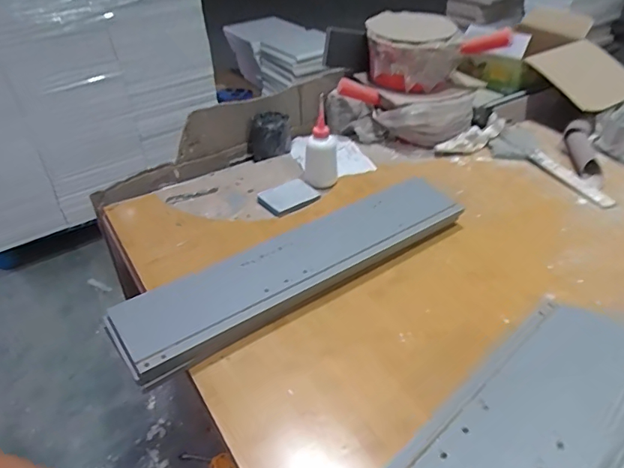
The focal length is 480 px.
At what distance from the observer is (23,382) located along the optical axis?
1419mm

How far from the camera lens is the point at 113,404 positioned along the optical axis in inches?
55.17

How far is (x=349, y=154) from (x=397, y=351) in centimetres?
51.9

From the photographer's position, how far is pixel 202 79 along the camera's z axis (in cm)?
191.7

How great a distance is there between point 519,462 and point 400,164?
0.714 m

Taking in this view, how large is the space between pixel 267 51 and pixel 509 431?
264.2 cm

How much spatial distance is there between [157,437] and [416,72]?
1151mm

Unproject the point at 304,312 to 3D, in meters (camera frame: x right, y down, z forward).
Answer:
(-0.011, 0.110, 0.674)

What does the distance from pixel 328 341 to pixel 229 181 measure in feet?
1.416

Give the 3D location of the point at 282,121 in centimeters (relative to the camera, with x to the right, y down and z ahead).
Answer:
(-6.1, -23.1, 98.8)

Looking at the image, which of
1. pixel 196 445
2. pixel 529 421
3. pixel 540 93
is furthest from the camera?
pixel 196 445

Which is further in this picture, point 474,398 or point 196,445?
point 196,445

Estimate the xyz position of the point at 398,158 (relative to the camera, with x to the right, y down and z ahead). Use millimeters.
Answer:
(187, -162, 1027)

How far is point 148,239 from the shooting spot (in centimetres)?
78.1

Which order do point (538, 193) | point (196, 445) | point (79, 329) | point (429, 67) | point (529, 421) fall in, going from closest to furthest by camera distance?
point (529, 421), point (538, 193), point (429, 67), point (196, 445), point (79, 329)

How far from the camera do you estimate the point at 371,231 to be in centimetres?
74.1

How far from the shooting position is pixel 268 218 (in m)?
0.834

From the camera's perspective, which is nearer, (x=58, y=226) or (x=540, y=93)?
(x=540, y=93)

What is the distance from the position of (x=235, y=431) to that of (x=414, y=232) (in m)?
0.393

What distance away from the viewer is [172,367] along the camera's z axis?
57.2 cm

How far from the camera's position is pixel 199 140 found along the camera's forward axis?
0.981 meters

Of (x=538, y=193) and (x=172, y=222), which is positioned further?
(x=538, y=193)

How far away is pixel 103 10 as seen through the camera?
5.242 feet
